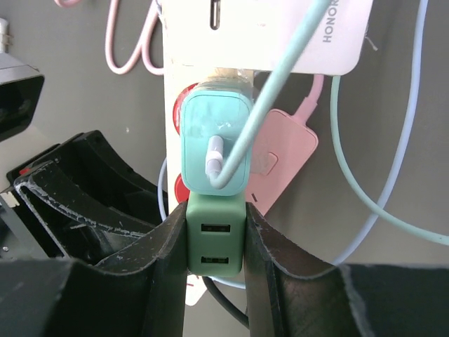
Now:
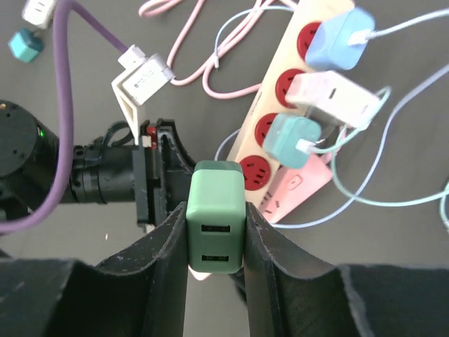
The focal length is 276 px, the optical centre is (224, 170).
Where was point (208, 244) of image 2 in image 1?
moved
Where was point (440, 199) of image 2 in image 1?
out of view
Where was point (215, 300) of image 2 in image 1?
[218, 324]
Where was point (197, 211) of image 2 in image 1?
moved
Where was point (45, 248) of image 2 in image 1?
hidden
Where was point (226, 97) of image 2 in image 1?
hidden
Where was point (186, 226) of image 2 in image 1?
on the gripper
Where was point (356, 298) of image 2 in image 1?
on the gripper
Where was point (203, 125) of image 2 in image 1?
[158, 114]
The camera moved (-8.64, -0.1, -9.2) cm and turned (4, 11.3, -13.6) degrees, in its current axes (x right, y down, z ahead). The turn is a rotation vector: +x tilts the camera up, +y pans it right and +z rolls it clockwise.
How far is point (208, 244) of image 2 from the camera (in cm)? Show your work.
Match in image 1: it moved, so can't triangulate
Estimated depth ≈ 12.3 cm
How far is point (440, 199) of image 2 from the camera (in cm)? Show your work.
Match in image 1: out of view, so can't triangulate
Estimated depth ≈ 28.2 cm
